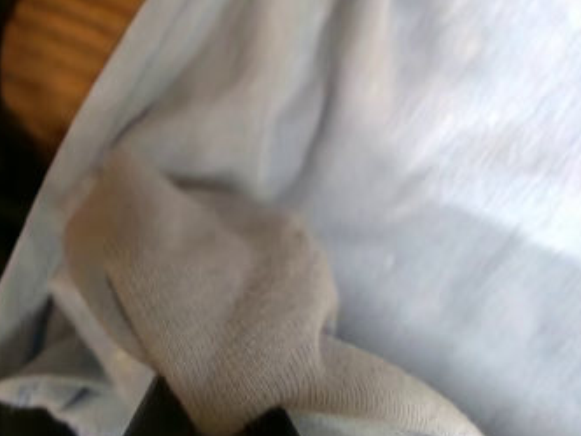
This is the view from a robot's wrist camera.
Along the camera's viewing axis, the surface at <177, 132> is 0.144 meters out.
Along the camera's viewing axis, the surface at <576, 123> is 0.155 meters out.
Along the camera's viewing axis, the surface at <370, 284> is 0.159 meters out.
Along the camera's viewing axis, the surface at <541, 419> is 0.171 meters out.
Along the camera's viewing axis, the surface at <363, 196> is 0.153 meters out.
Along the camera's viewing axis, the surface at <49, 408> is 0.146 meters out.
